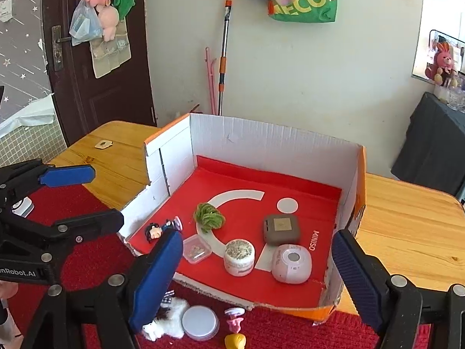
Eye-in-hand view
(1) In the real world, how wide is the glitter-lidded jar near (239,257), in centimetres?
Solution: 3.4
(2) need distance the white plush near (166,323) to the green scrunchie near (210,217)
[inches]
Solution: 5.8
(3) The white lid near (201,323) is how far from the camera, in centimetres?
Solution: 19.7
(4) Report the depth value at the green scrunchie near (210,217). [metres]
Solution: 0.296
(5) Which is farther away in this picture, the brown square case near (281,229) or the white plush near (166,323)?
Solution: brown square case
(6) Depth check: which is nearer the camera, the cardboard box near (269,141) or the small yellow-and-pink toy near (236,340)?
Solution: small yellow-and-pink toy
